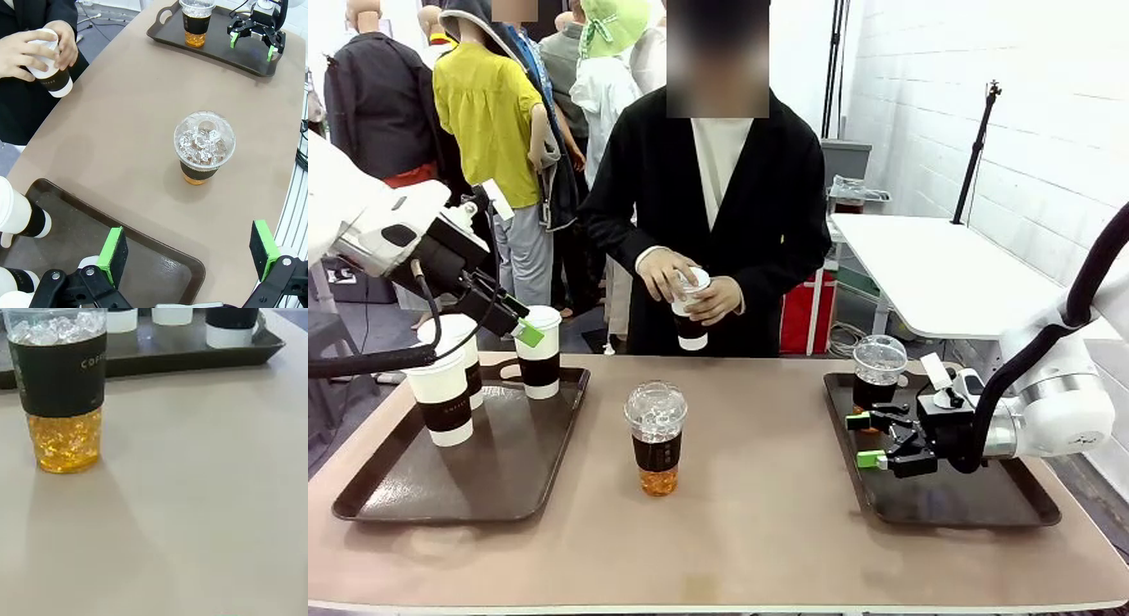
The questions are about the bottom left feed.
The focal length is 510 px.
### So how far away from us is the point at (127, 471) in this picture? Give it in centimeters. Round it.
42

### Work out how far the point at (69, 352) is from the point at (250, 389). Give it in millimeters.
271

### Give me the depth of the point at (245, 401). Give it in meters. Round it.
0.54

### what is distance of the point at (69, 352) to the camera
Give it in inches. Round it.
14

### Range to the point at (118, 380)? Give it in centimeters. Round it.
59

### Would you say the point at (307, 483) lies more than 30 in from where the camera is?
no

